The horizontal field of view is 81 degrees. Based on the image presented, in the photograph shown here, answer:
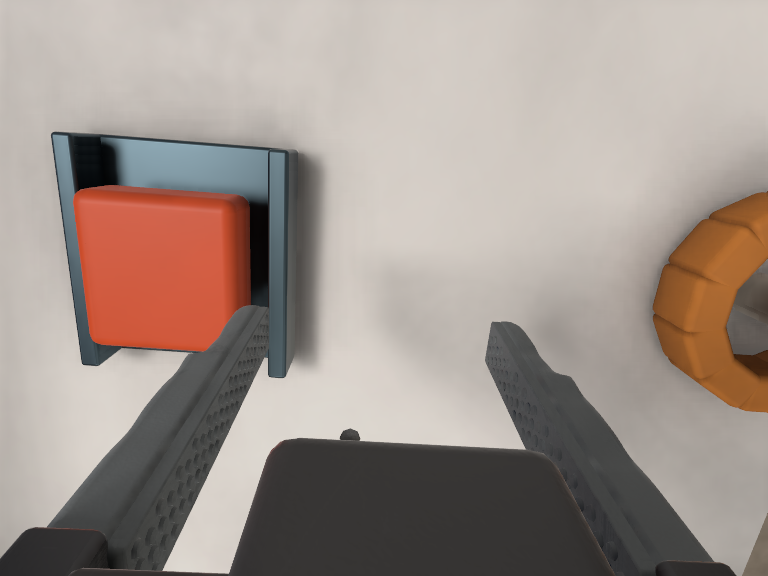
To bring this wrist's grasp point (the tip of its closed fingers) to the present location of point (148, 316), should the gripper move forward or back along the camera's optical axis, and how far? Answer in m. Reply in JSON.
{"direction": "forward", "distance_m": 0.043}

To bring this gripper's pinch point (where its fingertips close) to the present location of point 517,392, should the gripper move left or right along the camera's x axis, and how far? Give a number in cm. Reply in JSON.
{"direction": "right", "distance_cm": 4.1}

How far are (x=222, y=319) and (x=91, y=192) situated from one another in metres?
0.078

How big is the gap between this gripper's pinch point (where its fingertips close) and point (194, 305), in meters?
0.096

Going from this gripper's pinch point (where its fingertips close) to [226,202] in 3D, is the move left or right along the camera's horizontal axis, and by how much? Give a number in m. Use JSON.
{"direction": "left", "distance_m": 0.068}

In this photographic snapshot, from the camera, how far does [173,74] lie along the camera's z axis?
22.6 cm

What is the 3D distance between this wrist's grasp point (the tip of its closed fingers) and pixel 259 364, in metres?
0.044

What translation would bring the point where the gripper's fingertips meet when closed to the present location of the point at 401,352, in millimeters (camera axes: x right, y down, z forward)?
(12, 22, 104)

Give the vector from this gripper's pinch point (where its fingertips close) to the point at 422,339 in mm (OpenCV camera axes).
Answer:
(25, 14, 102)

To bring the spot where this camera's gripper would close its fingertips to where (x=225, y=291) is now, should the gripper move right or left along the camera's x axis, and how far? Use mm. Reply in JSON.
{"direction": "left", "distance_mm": 71}

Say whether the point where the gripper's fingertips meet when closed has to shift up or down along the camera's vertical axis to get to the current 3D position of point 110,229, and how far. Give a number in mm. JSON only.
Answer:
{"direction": "up", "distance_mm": 43}

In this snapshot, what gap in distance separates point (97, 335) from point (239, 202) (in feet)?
0.304

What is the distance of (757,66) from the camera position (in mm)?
226

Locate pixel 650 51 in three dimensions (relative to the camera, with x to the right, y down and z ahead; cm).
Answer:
(13.2, -11.7, 22.4)

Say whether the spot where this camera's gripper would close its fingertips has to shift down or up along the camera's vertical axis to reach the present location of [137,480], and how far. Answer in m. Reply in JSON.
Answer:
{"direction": "down", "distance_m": 0.017}

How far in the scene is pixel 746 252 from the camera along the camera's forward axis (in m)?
0.220

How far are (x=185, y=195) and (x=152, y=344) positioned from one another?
2.89 inches

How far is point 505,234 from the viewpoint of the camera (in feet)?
0.823

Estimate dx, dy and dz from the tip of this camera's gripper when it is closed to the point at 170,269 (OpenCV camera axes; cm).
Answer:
(-9.5, -2.6, 3.6)

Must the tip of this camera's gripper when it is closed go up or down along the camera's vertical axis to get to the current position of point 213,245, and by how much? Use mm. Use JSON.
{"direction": "up", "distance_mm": 36}
